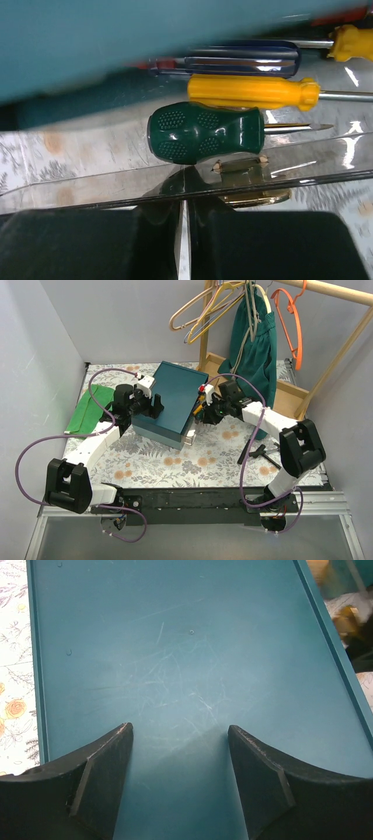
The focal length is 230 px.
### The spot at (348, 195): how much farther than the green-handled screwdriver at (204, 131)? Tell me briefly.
8.8 centimeters more distance.

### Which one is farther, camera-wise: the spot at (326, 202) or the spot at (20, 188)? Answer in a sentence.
The spot at (20, 188) is further.

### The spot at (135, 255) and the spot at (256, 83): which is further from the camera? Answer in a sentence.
That would be the spot at (256, 83).

